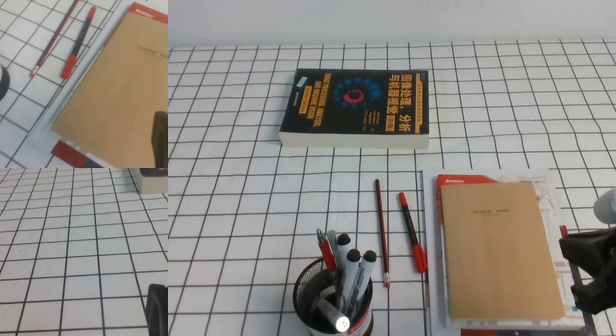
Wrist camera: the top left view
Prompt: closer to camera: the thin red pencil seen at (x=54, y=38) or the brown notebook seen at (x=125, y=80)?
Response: brown notebook

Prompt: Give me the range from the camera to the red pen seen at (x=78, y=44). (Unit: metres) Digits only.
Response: 0.354

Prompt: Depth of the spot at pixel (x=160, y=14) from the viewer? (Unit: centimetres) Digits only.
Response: 34.6

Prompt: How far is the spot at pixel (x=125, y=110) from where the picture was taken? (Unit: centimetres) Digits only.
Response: 27.6

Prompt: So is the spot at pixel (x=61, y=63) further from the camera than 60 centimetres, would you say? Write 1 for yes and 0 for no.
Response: 0

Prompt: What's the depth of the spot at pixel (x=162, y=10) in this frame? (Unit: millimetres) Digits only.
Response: 363

